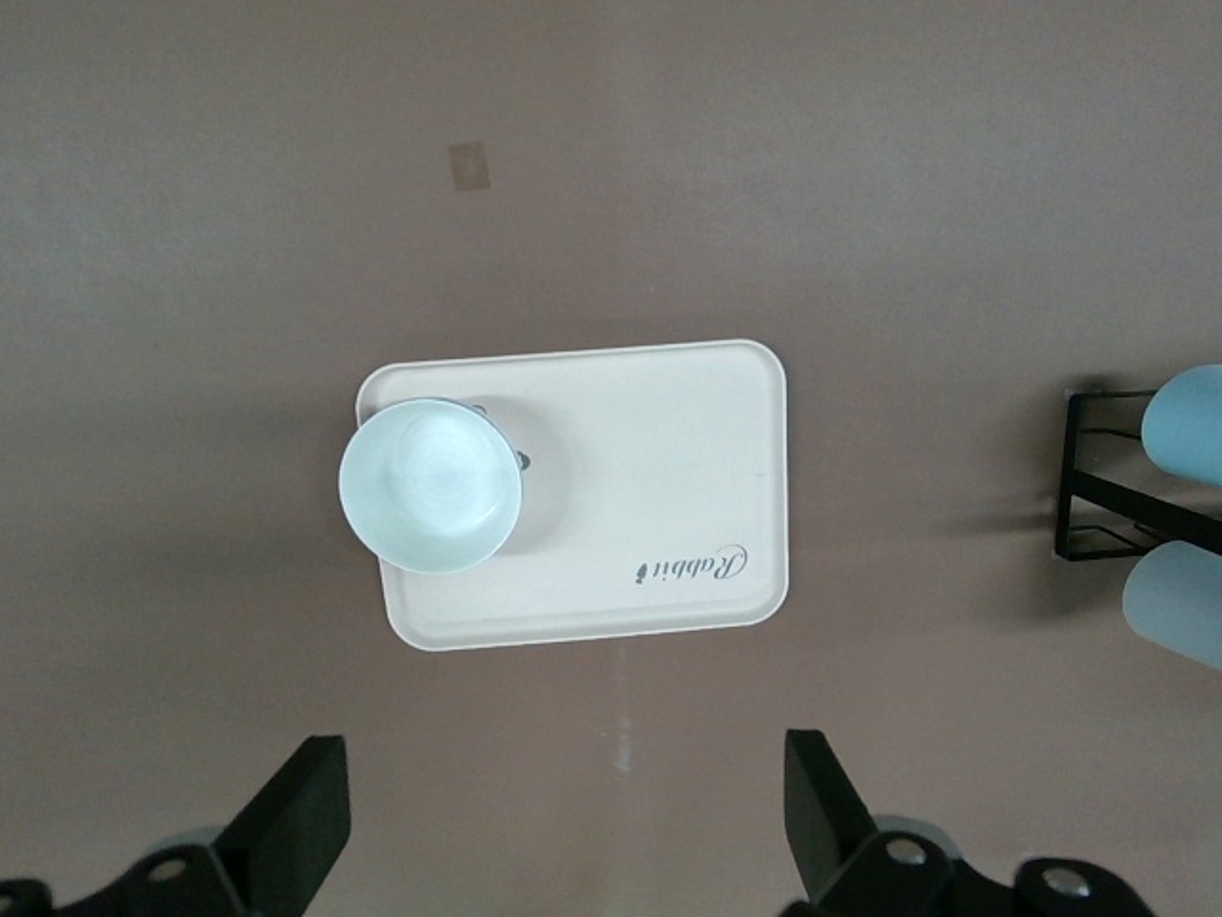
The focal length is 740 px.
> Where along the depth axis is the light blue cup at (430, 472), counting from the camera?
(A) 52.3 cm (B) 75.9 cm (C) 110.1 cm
(A) 52.3 cm
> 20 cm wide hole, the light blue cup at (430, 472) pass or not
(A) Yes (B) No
(A) Yes
